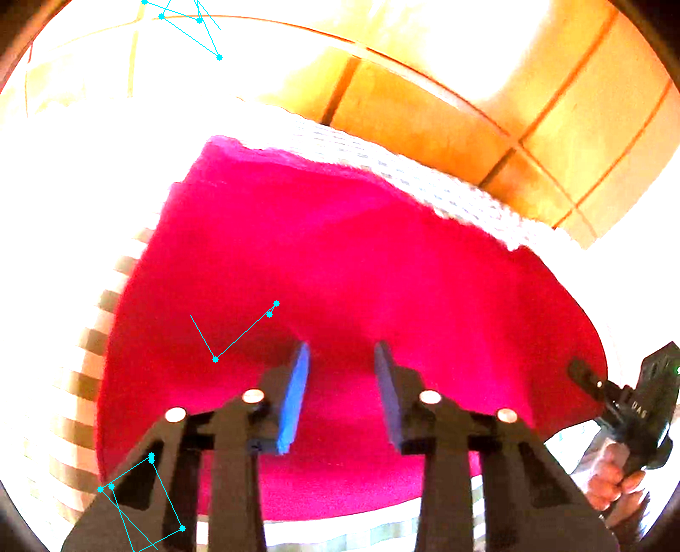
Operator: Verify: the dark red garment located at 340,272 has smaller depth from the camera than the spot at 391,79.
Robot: yes
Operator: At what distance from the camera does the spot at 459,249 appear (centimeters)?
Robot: Roughly 21.5 cm from the viewpoint.
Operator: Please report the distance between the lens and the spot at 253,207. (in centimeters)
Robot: The depth is 15.9 cm.
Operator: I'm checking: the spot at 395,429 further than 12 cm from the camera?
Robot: no
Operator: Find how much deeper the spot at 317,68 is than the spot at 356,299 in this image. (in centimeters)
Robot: Roughly 16.1 cm.
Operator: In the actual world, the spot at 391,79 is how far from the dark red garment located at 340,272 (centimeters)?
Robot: About 38.3 cm apart.
